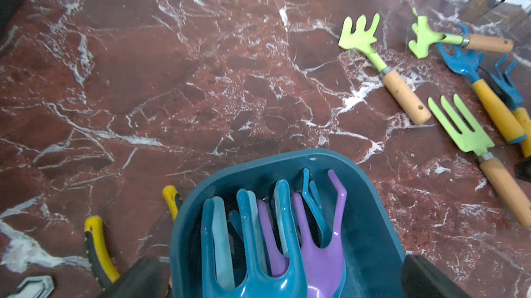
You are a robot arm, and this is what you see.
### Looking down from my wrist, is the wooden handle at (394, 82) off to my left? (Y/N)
N

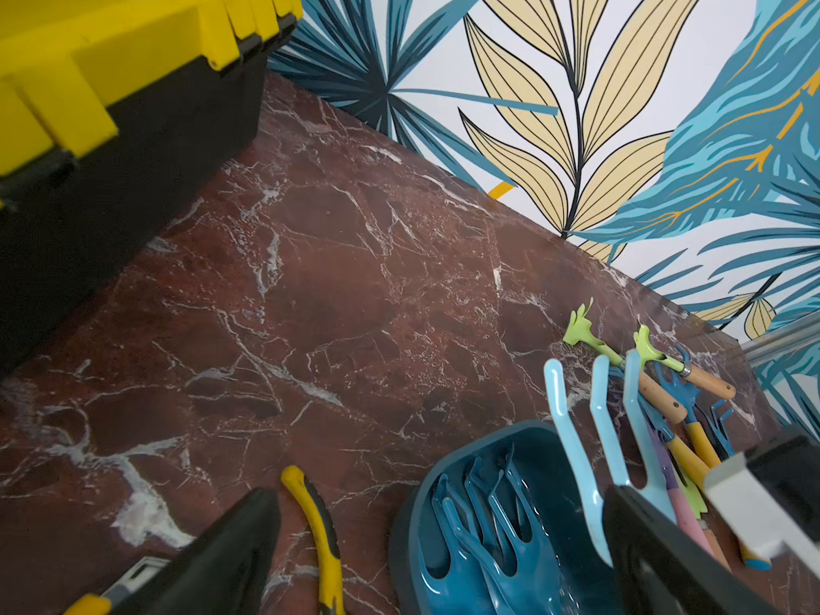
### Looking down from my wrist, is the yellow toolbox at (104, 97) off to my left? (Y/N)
Y

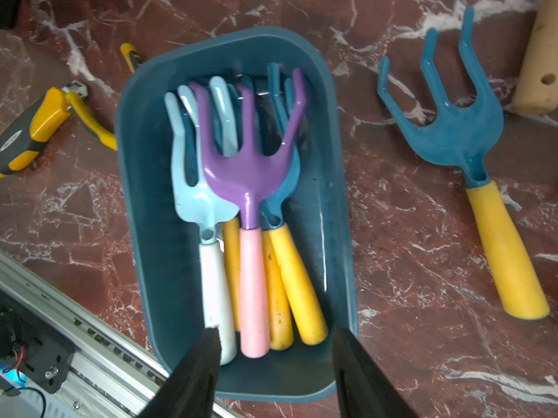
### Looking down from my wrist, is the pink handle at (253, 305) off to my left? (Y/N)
Y

